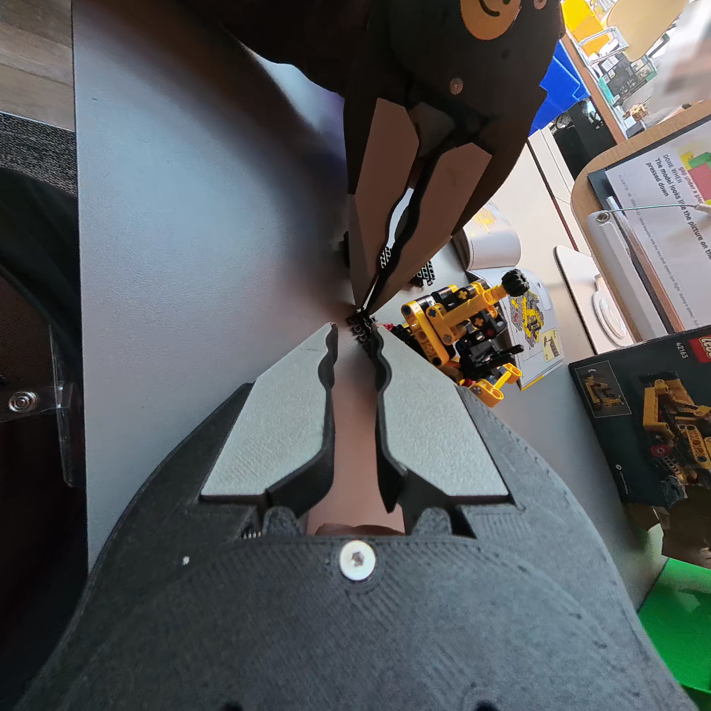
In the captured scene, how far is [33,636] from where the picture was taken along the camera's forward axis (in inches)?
4.70

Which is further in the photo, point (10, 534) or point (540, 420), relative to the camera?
point (540, 420)

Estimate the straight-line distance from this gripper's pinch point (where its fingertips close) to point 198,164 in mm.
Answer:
127

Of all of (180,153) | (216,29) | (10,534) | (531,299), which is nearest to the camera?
(10,534)

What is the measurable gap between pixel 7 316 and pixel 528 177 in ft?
1.970

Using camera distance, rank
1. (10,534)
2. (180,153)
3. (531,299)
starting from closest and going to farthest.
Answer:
(10,534) < (180,153) < (531,299)

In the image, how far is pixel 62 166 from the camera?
0.786 meters

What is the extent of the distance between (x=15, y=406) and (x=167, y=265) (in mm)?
85

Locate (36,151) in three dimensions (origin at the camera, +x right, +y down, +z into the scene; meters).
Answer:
(-0.820, -0.526, 0.768)

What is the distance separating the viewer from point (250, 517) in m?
0.060

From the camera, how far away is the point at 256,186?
18.2cm

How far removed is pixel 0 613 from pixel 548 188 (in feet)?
2.343

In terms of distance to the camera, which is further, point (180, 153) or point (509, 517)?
point (180, 153)

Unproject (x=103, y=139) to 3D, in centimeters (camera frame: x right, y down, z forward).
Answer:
(-12.0, -10.3, 14.2)

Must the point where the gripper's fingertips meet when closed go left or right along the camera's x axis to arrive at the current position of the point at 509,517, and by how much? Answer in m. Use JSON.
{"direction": "right", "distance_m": 0.031}

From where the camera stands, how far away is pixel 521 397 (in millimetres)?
259

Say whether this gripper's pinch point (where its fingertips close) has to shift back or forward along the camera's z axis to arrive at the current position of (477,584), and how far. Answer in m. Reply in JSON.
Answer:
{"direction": "back", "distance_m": 0.106}

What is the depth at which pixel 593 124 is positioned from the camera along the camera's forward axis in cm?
155.4

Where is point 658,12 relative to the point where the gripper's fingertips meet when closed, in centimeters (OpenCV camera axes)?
(134.3, -150.6, 116.9)

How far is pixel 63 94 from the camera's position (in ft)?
2.793

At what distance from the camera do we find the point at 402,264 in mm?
167

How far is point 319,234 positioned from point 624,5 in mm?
2387

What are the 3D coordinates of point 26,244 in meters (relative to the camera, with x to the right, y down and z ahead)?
(-0.258, -0.087, 0.234)

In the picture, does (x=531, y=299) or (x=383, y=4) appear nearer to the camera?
(x=383, y=4)

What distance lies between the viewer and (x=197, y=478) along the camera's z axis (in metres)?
0.067

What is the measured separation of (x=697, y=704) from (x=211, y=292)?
1.157ft

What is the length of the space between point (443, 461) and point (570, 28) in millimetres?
2638
